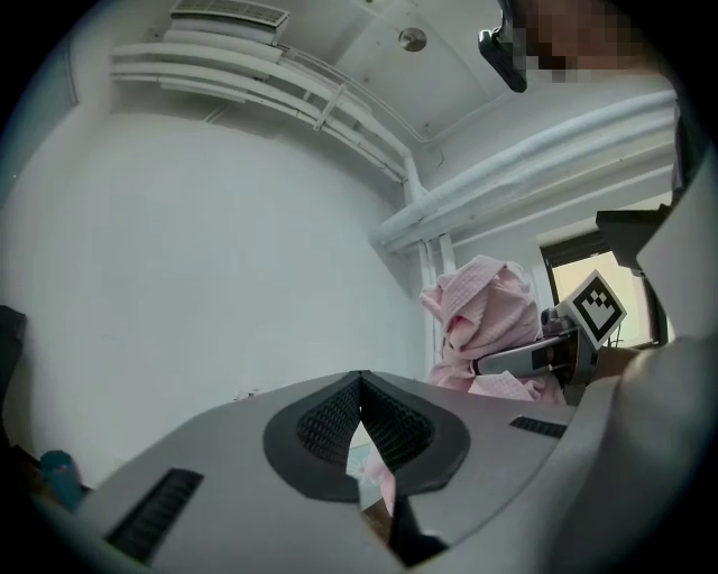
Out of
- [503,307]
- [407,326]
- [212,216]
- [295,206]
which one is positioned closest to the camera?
[503,307]

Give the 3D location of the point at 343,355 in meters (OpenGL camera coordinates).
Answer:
(-0.106, -0.453, -1.065)

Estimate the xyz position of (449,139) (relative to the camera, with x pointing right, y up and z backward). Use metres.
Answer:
(0.891, 1.478, -1.252)

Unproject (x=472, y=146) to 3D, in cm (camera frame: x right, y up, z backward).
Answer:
(99.5, 124.7, -106.7)

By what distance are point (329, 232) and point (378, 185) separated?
3.149 feet

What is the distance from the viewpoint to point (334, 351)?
40.71 inches

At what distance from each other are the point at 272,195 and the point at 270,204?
0.073m

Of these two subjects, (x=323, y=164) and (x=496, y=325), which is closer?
(x=496, y=325)

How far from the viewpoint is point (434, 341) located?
111.9 cm

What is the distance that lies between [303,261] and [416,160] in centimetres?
164.1

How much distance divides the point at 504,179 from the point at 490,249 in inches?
20.52

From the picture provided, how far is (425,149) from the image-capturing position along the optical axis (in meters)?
1.468

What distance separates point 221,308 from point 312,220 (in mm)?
799

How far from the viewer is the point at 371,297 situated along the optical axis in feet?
4.282

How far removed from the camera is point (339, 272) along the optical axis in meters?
1.175

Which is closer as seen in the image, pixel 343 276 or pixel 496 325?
pixel 496 325

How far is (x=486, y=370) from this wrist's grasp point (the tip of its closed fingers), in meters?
0.143

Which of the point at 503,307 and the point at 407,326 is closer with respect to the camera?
the point at 503,307

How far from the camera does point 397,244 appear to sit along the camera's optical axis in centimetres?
142.0

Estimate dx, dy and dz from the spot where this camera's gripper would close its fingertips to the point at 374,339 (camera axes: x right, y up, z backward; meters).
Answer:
(0.099, -0.339, -1.131)

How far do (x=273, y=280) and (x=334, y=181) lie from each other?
1020mm

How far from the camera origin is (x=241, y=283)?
31.02 inches

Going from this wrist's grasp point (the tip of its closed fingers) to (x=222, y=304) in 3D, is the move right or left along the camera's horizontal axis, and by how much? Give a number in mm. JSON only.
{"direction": "left", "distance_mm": 692}

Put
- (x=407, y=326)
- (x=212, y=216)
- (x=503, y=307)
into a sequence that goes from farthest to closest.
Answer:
(x=407, y=326)
(x=212, y=216)
(x=503, y=307)

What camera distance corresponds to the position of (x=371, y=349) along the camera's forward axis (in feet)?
3.973

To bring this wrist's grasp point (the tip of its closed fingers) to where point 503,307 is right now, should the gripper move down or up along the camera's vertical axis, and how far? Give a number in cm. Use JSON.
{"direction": "up", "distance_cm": 3.2}

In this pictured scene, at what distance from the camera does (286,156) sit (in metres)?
1.081
